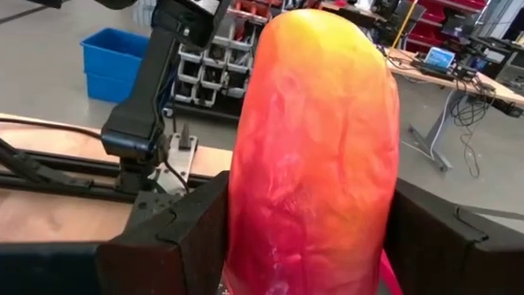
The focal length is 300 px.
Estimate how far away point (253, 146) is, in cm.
8.8
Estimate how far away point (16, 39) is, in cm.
269.0
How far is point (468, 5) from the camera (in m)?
4.505
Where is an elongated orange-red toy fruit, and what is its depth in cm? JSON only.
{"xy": [315, 165], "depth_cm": 8.2}
